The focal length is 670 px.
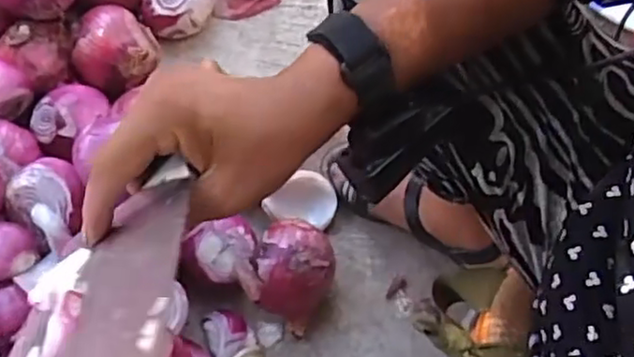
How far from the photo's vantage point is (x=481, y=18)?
1.186 feet

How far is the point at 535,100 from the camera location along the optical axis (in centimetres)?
41.7

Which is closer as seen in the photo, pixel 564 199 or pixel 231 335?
pixel 564 199

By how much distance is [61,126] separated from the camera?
0.71 meters

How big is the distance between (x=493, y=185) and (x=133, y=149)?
0.25m

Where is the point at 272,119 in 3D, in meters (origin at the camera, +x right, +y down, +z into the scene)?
(-0.022, -0.029, 0.327)

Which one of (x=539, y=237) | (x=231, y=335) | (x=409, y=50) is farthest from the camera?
(x=231, y=335)

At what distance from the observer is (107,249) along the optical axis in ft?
1.03

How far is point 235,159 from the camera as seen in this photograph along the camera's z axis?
32.1cm

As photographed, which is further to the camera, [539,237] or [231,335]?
[231,335]

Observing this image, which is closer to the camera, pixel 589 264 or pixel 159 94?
pixel 159 94

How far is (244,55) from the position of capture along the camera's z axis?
83.9 cm

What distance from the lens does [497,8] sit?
1.183 ft

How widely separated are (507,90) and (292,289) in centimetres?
34.3

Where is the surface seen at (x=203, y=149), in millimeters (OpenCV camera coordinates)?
(-53, -14, 315)

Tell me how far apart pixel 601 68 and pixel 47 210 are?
0.49 metres

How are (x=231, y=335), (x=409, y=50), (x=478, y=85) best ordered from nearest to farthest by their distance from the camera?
(x=409, y=50)
(x=478, y=85)
(x=231, y=335)

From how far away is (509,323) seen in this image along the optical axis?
1.795 ft

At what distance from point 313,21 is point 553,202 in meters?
0.50

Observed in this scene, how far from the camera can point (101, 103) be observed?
0.75 m

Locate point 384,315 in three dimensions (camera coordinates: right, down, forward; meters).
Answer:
(0.073, 0.149, 0.726)

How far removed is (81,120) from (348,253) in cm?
32.6

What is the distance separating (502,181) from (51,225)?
41.9cm
